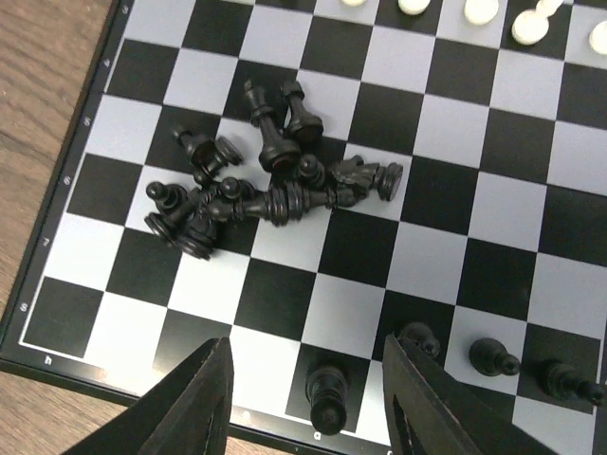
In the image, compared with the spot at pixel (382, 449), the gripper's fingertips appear higher.
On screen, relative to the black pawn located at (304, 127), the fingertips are lower.
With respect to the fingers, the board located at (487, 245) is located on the right.
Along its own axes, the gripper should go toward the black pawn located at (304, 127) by 0.00 m left and 0.04 m up.
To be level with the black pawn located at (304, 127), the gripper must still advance 0.09 m.
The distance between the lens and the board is 0.17 m.
